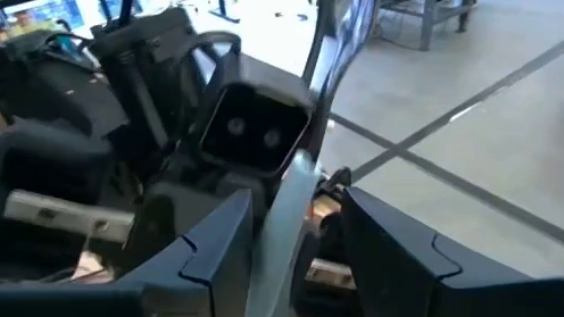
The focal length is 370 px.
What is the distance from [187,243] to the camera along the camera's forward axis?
0.07 m

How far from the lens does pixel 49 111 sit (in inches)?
13.46

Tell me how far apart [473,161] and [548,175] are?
34.2cm

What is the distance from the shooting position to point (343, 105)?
267.1 cm

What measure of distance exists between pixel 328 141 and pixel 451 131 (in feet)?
2.47

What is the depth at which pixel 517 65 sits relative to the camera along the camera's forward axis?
111.39 inches

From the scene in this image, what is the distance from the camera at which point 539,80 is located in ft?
8.64

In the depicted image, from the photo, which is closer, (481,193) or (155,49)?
(155,49)

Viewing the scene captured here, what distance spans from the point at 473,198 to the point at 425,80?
4.154 ft

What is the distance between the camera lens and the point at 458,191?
1.89 m

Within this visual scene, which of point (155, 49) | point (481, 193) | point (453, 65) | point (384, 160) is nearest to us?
point (155, 49)

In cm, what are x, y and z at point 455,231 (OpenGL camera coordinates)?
(77.3, -32.4, -169.3)

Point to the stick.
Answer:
(288, 216)

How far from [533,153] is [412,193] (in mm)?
750

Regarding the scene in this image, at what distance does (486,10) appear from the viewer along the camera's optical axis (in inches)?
148.74

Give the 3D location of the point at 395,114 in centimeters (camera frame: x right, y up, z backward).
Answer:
(75.6, 29.9, -251.5)

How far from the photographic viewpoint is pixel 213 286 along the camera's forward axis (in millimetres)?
61

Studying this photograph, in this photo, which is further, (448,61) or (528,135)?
(448,61)
